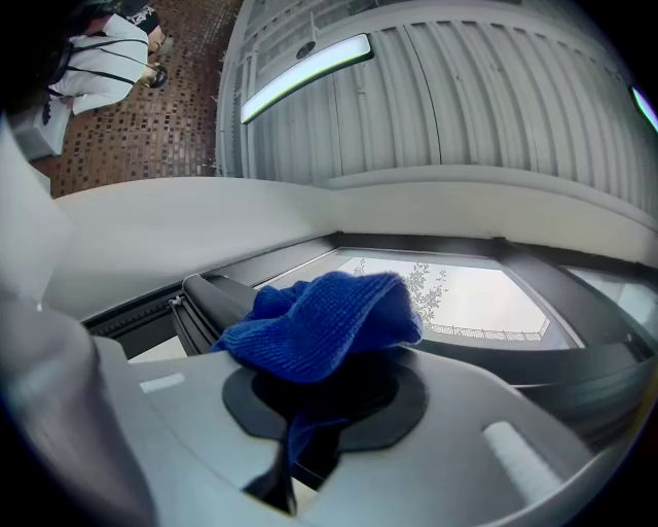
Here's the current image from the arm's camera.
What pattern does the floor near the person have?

The floor has a pattern of small brown tiles or bricks.

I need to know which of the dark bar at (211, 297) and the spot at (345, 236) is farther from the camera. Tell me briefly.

Farther: the spot at (345, 236)

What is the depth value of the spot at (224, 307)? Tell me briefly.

Around 18.8 centimeters.

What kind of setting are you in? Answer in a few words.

Indoors, beside a window

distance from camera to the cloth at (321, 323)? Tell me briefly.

About 6.4 centimeters.

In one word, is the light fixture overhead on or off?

On

